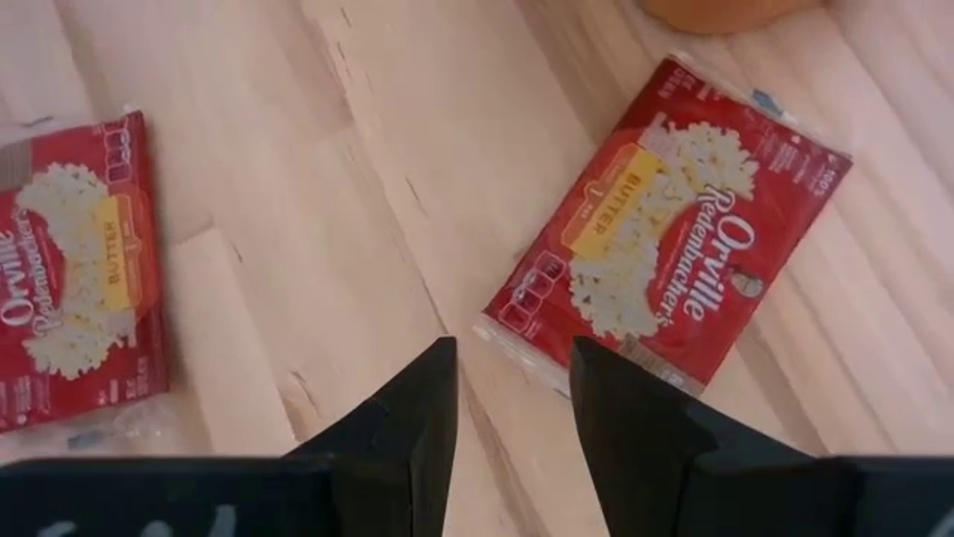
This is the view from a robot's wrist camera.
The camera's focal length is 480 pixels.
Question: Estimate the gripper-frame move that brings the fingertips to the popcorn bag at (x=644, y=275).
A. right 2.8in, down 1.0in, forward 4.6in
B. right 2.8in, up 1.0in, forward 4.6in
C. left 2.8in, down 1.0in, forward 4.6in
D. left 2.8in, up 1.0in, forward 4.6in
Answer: A.

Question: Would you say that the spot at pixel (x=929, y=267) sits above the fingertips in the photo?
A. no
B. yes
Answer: B.

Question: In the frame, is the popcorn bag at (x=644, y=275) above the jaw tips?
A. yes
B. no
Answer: A.

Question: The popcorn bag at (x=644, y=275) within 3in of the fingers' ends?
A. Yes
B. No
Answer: B.

